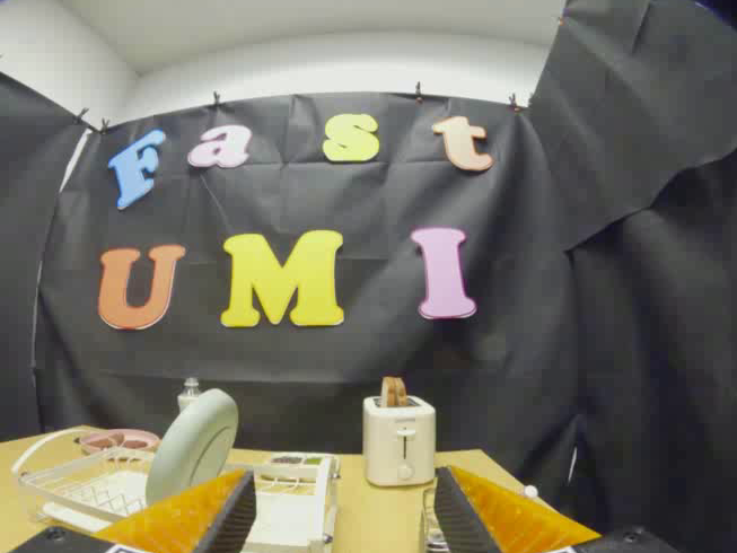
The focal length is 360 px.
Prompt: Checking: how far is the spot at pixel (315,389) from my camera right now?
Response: 0.916 metres

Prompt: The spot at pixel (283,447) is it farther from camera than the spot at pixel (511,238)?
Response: No

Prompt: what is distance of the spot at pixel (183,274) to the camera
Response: 0.987 metres

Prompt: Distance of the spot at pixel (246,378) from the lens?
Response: 0.909 metres

